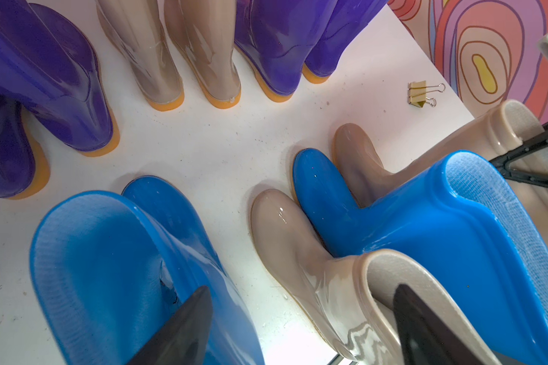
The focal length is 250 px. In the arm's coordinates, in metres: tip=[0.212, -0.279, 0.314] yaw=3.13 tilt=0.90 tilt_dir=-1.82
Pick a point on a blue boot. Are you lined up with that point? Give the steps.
Blue boot: at (452, 218)
Where the gripper would land, going straight down: (243, 280)
Offset right in the picture ≈ 0.129 m
Offset up in the picture ≈ 0.043 m
Picture right, in the arm's axes = (cos(yaw), sin(yaw)) = (cos(3.13), sin(3.13)) = (-1.000, 0.012)
Picture up, in the arm's axes = (-sin(yaw), cos(yaw)) = (-0.012, -1.000)
Move = offset right × picture right + offset up × picture up = 0.129 × (-1.000, 0.012) + 0.043 × (-0.012, -1.000) = (-0.130, -0.041) m
Target = tip + move = (0.212, -0.279) + (-0.130, -0.041) = (0.082, -0.320) m
Length of the move = √((-0.130)² + (-0.041)²) = 0.136 m
Lined up (within 0.02 m)? 0.136 ≥ 0.02, so no
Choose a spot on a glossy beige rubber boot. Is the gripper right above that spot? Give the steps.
Glossy beige rubber boot: at (359, 304)
Where the gripper would land, going straight down: (243, 280)
Offset right in the picture ≈ 0.046 m
Offset up in the picture ≈ -0.006 m
Picture right, in the arm's axes = (cos(yaw), sin(yaw)) = (cos(3.13), sin(3.13)) = (-1.000, 0.012)
Picture up, in the arm's axes = (-sin(yaw), cos(yaw)) = (-0.012, -1.000)
Move = offset right × picture right + offset up × picture up = 0.046 × (-1.000, 0.012) + (-0.006) × (-0.012, -1.000) = (-0.046, 0.007) m
Target = tip + move = (0.212, -0.279) + (-0.046, 0.007) = (0.166, -0.272) m
Length of the move = √((-0.046)² + 0.007²) = 0.047 m
Lined up (within 0.02 m)? 0.047 ≥ 0.02, so no
